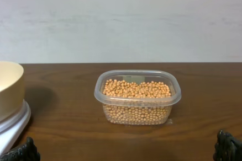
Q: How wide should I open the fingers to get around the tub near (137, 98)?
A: 15.0 centimeters wide.
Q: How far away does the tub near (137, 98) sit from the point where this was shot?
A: Roughly 30.2 centimeters from the viewpoint.
